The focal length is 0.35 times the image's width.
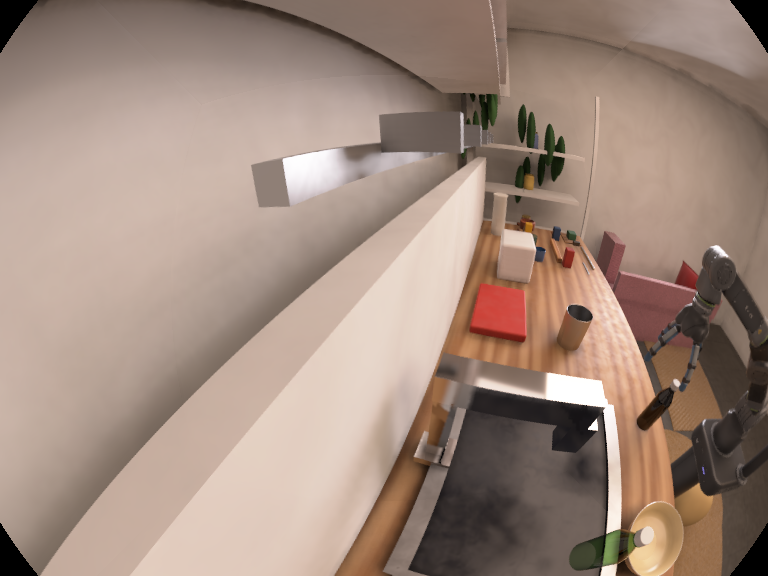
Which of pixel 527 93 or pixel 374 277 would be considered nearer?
pixel 374 277

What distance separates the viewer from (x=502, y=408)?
33.7 cm

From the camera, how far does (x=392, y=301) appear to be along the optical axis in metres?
0.324

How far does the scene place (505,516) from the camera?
369 mm

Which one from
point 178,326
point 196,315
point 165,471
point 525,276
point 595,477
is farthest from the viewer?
point 525,276

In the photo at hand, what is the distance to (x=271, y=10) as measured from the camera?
0.939 ft

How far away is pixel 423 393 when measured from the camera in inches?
26.53

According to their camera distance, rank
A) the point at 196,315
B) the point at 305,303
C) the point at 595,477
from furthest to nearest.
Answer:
the point at 595,477 → the point at 196,315 → the point at 305,303

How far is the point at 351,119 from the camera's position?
63.1cm

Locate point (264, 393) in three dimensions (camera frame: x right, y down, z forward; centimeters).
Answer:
(-7.8, 6.9, 15.5)

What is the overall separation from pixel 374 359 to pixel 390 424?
195mm

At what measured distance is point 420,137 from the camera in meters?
0.228

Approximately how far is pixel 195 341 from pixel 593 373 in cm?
103.1

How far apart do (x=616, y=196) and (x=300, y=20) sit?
9.452ft

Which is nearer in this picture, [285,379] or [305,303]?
[285,379]

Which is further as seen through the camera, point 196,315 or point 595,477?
point 595,477

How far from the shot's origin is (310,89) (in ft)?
1.521

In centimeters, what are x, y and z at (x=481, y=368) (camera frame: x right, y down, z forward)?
(14.0, 11.5, 36.0)

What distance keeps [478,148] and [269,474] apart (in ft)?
9.051

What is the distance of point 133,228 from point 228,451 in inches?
12.04

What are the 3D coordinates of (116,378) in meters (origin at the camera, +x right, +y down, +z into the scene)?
(-0.356, 0.121, 0.220)

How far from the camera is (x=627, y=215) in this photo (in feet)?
6.129

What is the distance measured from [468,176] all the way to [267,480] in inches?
37.22
